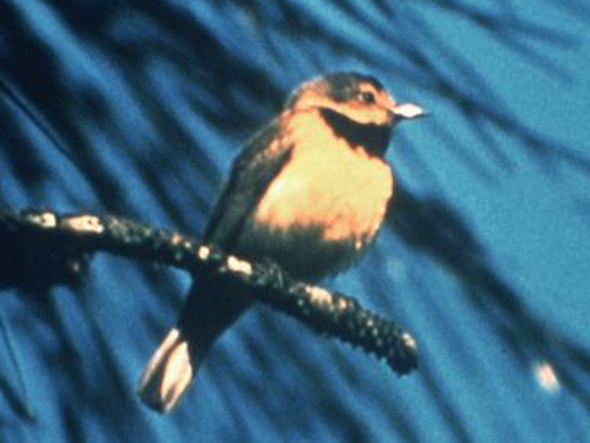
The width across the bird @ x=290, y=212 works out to 48 mm.
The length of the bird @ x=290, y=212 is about 123 mm.
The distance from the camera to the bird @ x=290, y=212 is 816 mm.
